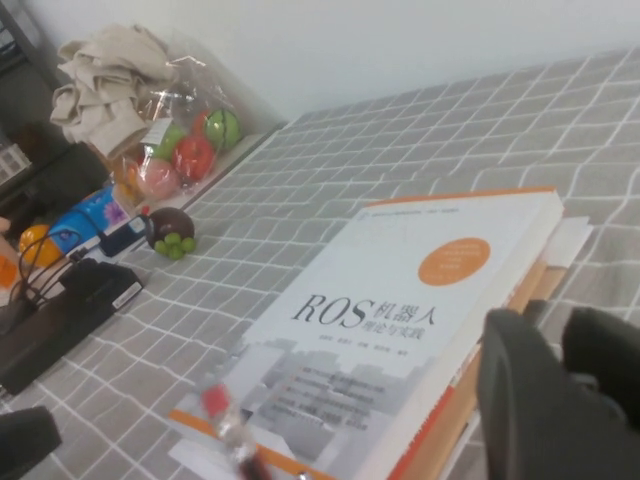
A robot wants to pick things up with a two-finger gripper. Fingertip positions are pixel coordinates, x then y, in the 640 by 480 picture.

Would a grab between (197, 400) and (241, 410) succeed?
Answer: No

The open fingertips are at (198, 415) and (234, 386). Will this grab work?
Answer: Yes

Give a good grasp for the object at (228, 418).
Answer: [[198, 431], [245, 394]]

